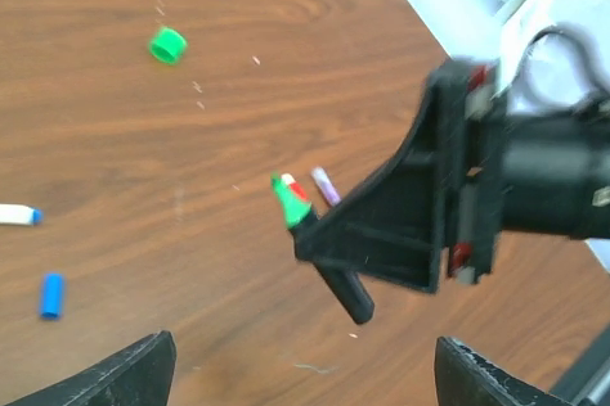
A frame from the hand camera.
whats the distance to the thin white pen at pixel 323,183 from the gripper fingers
(A) 38 cm (B) 4 cm (C) 17 cm (D) 8 cm
-> (A) 38 cm
whats the distance to the blue cap at pixel 54,280 from the gripper fingers
(A) 45 cm (B) 27 cm
-> (B) 27 cm
whats the distance to the green cap at pixel 169,43 from the gripper fingers
(A) 45 cm (B) 67 cm (C) 30 cm
-> (A) 45 cm
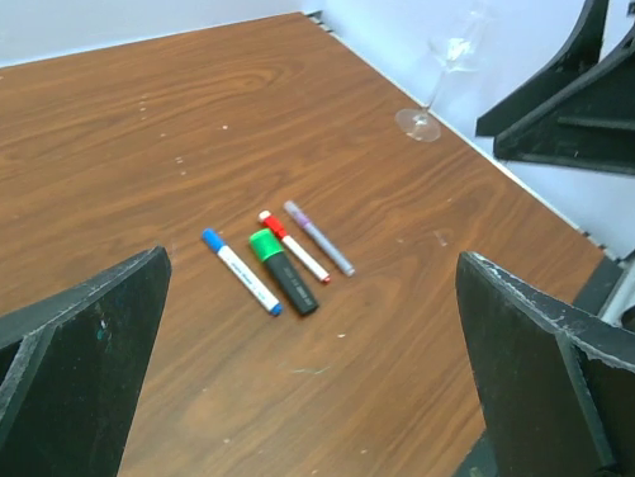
whats the distance to the short black marker from the gripper fingers
(A) 40 cm (B) 128 cm (C) 72 cm (D) 23 cm
-> (A) 40 cm
whats the distance to the white pen at pixel 212,240 from the gripper fingers
(A) 80 cm (B) 21 cm (C) 41 cm (D) 11 cm
-> (C) 41 cm
whats the distance to the red cap from the gripper fingers
(A) 61 cm (B) 43 cm
-> (B) 43 cm
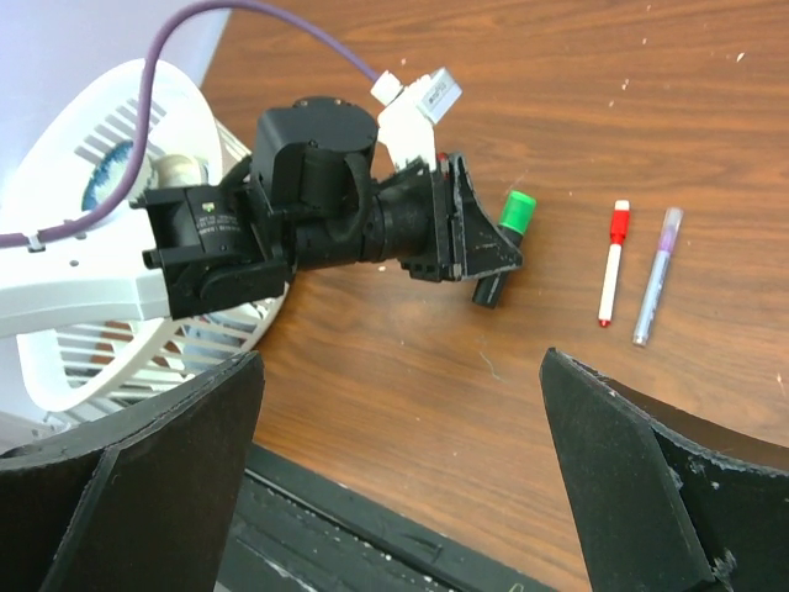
whats the distance to the basket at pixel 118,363 from the gripper fingers
(A) 6 cm (B) 11 cm (C) 39 cm (D) 21 cm
-> (C) 39 cm
